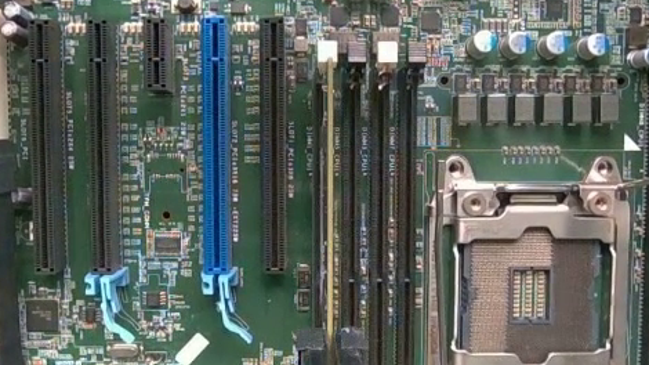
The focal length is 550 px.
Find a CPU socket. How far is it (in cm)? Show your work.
Position in the image: (535, 310)
Endpoints: (435, 291), (628, 291)
Apparent span = 628 - 435 = 193 px
Actual span ≈ 7.4 cm
Distance from the camera = focal length * actual span / apparent span = 550 * 7.4 / 193 = 21.1 cm
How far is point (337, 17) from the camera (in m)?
0.20
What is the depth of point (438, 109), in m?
0.20
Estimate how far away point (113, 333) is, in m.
0.20
